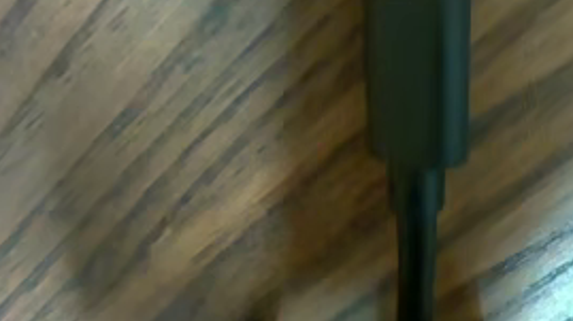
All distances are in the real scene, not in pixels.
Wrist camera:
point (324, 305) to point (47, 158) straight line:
42 mm
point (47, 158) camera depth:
95 mm
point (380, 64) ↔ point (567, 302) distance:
45 mm
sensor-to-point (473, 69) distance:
82 mm
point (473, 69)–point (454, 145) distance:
12 mm
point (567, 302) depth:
92 mm
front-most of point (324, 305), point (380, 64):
point (380, 64)
